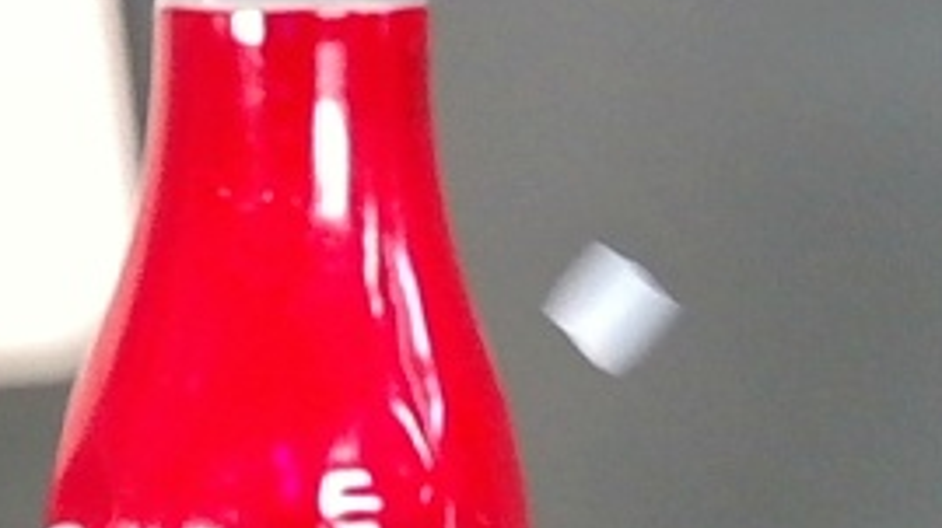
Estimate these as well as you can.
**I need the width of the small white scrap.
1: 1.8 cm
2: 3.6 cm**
2: 3.6 cm

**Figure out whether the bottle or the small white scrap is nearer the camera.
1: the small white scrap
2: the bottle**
2: the bottle

